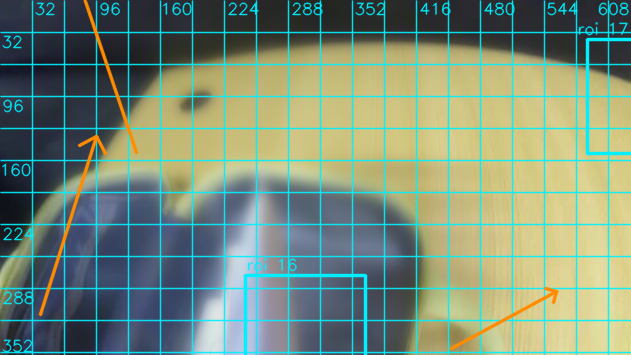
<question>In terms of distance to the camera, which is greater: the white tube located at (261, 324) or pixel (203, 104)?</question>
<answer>pixel (203, 104)</answer>
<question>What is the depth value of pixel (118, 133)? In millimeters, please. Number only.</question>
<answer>545</answer>
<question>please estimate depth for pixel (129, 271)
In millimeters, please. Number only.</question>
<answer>302</answer>
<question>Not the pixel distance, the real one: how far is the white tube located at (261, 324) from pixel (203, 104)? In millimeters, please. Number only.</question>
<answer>494</answer>
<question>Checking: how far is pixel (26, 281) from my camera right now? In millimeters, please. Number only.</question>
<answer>285</answer>
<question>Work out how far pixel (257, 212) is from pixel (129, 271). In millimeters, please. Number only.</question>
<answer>243</answer>
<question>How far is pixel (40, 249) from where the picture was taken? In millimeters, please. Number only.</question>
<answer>314</answer>
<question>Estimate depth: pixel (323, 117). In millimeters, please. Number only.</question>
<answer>460</answer>
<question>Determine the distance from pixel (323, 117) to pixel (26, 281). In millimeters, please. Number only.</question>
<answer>426</answer>
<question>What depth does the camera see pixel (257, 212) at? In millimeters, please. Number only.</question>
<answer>137</answer>
